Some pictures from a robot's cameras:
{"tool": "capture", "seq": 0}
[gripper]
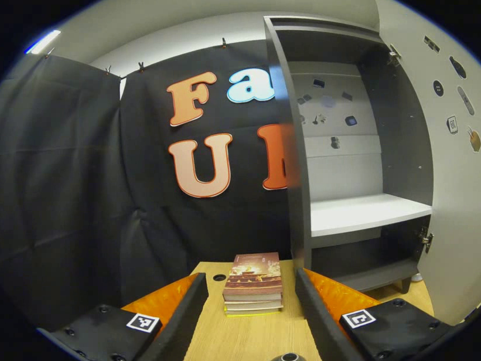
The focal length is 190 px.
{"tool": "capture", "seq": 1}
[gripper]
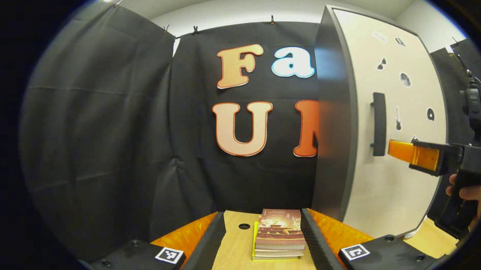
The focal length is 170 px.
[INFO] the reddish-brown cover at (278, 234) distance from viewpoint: 17.4 inches
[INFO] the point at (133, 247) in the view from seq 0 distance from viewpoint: 32.0 inches
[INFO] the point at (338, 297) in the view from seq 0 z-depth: 3.3 inches
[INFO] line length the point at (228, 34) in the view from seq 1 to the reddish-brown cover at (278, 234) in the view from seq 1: 50.5 inches
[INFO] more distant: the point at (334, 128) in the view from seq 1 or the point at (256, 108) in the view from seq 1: The point at (256, 108) in the view from seq 1
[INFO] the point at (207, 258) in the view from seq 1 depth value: 3.1 inches
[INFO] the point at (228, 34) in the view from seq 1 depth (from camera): 35.7 inches
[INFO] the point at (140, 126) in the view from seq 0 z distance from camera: 35.2 inches
